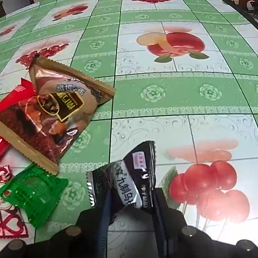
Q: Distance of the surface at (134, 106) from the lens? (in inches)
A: 7.1 in
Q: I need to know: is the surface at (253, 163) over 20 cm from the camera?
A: nope
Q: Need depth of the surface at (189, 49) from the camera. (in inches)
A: 8.9 in
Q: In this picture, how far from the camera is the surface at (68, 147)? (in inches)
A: 6.3 in
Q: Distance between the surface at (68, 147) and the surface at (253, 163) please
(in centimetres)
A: 15.7 cm
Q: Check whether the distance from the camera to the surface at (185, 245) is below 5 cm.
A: nope
